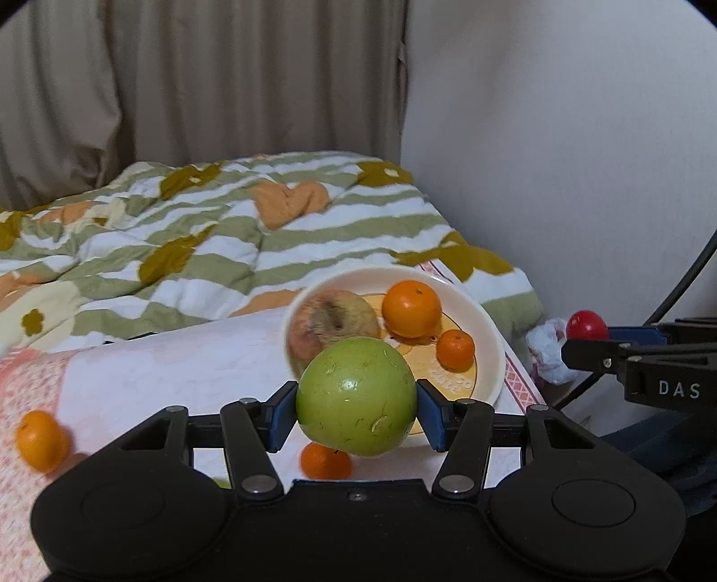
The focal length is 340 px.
[request] How far are the small orange seen at (455, 351) and the cream bowl seen at (490, 354) from each other? Round it. Write numbers in words.
[reply] Four centimetres
[request] Work out how far point (563, 298) is from point (315, 112). Round it. Write numbers in words.
[reply] One hundred thirteen centimetres
[request] Find the depth of the brownish apple seen at (331, 320). Round it. Write numbers in words.
[reply] Twenty-five centimetres
[request] From where this photo was taken, how far away is the green apple seen at (356, 395)? Round it. Write numbers in words.
[reply] Twelve centimetres
[request] Estimate the real-world distance between the green apple seen at (356, 395) and the brownish apple seen at (331, 320). Round it. Write numbers in words.
[reply] Fourteen centimetres
[request] What's the depth of point (315, 112) in this frame? Round it. Write numbers in words.
[reply] One hundred eighteen centimetres
[request] Is point (539, 483) nearer to the camera than the small orange seen at (455, 351), or the other way round?
[reply] Point (539, 483)
